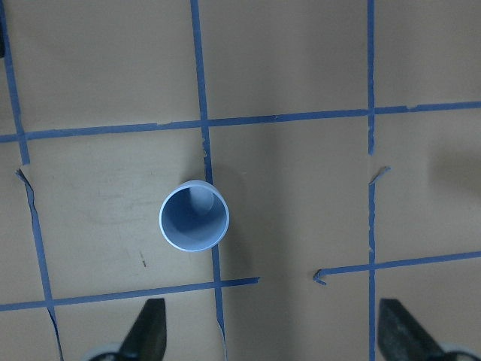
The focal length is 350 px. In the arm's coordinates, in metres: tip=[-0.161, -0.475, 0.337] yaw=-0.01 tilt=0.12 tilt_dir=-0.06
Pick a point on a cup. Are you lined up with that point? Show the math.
Cup: at (194, 210)
Going straight down, the gripper lands at: (225, 194)
Offset right in the picture: about -0.045 m
Offset up in the picture: about -0.022 m
Picture right, in the arm's axes = (cos(yaw), sin(yaw)) = (cos(-0.01), sin(-0.01)) = (1.000, -0.010)
Picture up, in the arm's axes = (-sin(yaw), cos(yaw)) = (0.010, 1.000)
Move = offset right * picture right + offset up * picture up = -0.045 * (1.000, -0.010) + (-0.022) * (0.010, 1.000) = (-0.045, -0.022) m
Target = tip + move = (-0.161, -0.475) + (-0.045, -0.022) = (-0.206, -0.497) m
Distance to move = sqrt((-0.045)^2 + (-0.022)^2) = 0.050 m
Lined up (within 0.02 m)? 0.050 >= 0.02, so no
